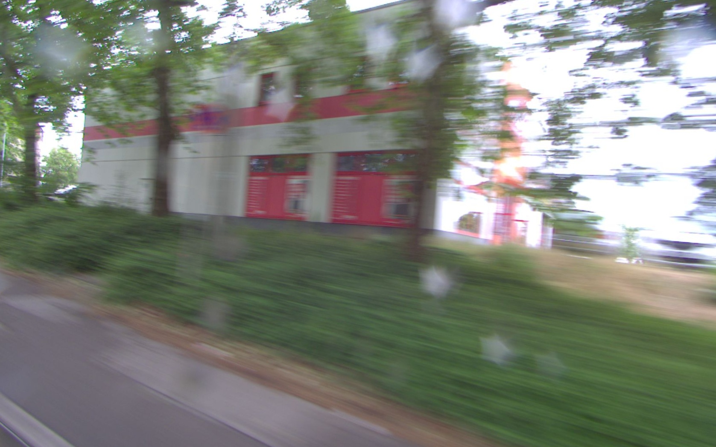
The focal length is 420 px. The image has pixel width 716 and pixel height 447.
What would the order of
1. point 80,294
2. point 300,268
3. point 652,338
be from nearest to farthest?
1. point 652,338
2. point 300,268
3. point 80,294

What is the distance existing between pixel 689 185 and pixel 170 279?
7.60m

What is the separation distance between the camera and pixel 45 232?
7.87 metres

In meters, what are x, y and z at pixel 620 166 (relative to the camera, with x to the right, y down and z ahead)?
(4.75, -0.98, 7.60)

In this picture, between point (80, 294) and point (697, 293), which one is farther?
point (697, 293)

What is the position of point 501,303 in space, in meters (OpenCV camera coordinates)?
(1.90, 1.03, 5.54)

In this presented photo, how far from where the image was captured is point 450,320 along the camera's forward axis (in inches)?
172

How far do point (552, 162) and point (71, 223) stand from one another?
974 centimetres

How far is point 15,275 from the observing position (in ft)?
24.0

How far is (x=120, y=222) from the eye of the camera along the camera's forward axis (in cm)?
922

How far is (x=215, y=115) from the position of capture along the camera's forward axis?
5651 mm

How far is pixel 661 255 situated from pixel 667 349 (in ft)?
23.0

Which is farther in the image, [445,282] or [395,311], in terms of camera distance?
[445,282]

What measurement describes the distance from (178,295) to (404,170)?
791 cm

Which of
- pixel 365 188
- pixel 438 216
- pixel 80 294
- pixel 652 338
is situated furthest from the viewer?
pixel 365 188

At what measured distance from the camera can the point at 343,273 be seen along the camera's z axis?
5.78m

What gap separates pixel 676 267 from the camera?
370 inches

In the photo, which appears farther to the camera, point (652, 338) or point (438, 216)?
point (438, 216)

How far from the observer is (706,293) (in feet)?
28.4

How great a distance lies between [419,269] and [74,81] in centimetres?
559

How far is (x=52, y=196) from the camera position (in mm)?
11683

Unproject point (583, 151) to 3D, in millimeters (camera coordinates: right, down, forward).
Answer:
(2276, -695, 4258)

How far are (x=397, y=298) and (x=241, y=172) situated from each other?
14.8 meters
